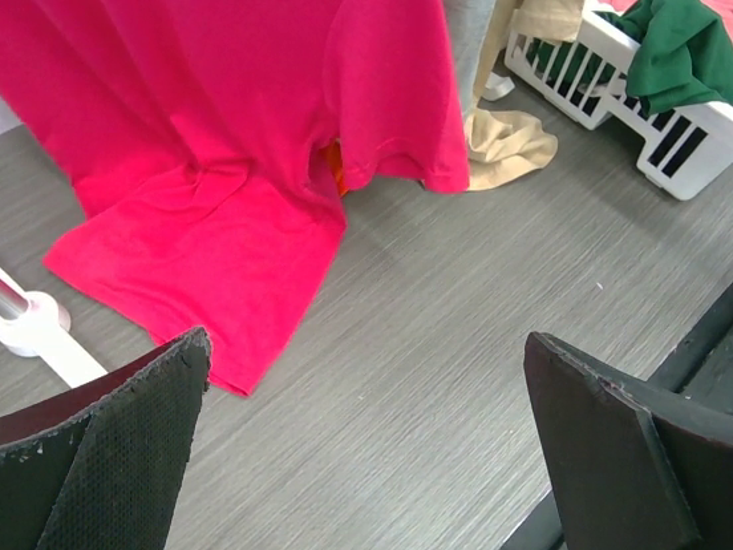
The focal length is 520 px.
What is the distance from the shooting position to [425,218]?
59.1 centimetres

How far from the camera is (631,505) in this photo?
0.09 metres

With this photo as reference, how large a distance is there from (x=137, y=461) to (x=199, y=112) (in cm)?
44.8

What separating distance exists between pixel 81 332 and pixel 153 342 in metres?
0.07

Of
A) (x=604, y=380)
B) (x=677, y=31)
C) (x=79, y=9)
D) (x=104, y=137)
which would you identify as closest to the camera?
(x=604, y=380)

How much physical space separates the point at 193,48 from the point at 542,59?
431 mm

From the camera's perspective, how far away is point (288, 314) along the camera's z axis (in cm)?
52.9

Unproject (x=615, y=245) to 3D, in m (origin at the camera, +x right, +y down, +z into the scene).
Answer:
(0.284, -0.034, 0.582)

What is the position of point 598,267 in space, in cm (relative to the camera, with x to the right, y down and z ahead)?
(25.7, -0.8, 56.8)

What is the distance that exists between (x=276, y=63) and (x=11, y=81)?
0.873 feet

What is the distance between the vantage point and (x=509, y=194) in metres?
0.61

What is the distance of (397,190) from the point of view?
61.0 centimetres

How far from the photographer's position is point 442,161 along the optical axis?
418 mm

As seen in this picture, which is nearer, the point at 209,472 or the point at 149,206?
the point at 209,472

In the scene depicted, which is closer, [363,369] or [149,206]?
[363,369]

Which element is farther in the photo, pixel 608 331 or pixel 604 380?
pixel 608 331

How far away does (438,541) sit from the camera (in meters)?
0.44

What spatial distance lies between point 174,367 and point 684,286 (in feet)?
1.93

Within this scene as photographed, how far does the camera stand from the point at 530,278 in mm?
560

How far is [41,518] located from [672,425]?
0.09 meters

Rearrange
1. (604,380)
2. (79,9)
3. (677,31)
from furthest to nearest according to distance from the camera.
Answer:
(677,31), (79,9), (604,380)

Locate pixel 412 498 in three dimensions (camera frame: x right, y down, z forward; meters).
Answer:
(0.040, 0.196, 0.453)

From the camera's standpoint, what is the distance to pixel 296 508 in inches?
17.65
